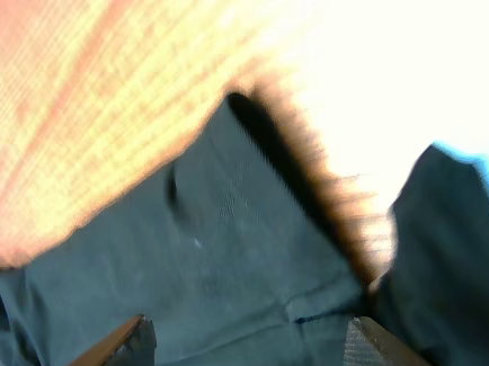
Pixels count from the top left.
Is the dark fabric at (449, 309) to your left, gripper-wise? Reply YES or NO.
NO
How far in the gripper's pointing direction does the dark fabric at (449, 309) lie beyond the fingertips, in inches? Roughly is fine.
Estimated 1 inch.
